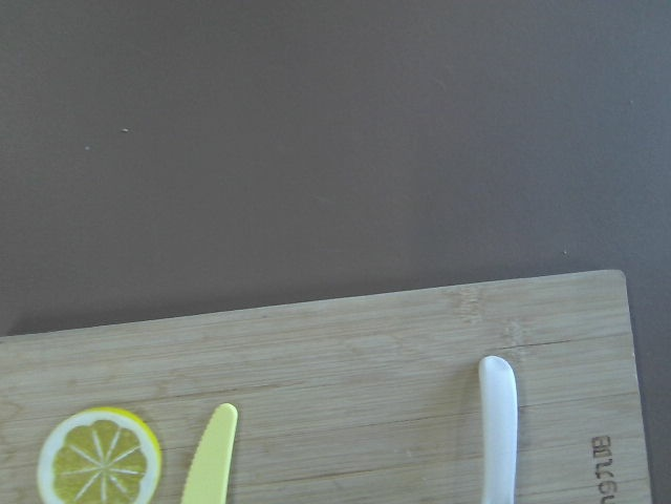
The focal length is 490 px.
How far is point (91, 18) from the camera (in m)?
0.267
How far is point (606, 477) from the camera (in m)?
0.248
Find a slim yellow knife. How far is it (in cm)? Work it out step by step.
Position in the image: (206, 485)
Opposite edges: (197, 452), (231, 457)
Apparent span = √((231 - 197)² + (457 - 452)²) = 34 px
Real span ≈ 1.7 cm
Distance = focal length × real span / apparent span = 490 × 1.7 / 34 = 24.5 cm
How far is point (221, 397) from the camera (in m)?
0.243
